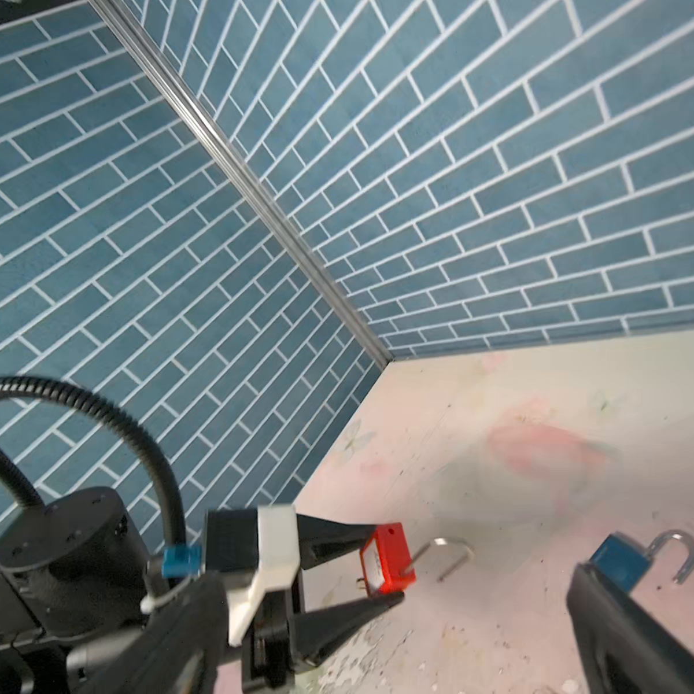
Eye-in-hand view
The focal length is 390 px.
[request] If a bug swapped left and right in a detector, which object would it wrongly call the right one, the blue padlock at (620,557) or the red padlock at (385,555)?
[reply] the red padlock
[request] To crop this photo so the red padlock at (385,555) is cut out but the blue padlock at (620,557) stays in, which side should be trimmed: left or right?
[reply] left
